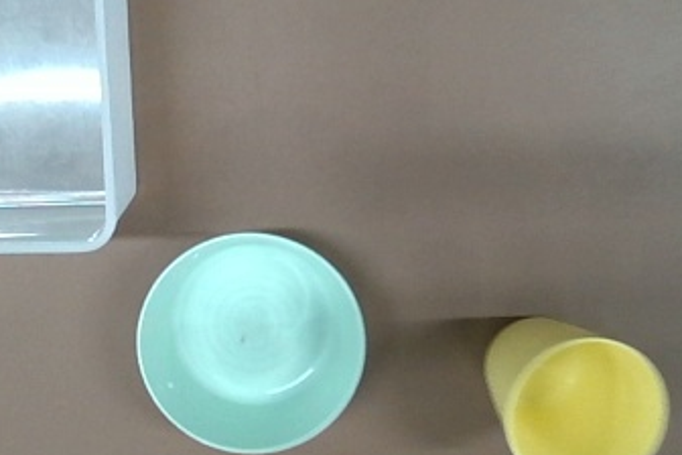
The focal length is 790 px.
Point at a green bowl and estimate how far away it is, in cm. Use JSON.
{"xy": [248, 321], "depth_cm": 45.6}
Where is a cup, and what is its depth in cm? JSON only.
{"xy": [583, 407], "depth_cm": 43.5}
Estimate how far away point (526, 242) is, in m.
0.448
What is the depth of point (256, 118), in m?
0.440
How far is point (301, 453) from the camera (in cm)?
46.8
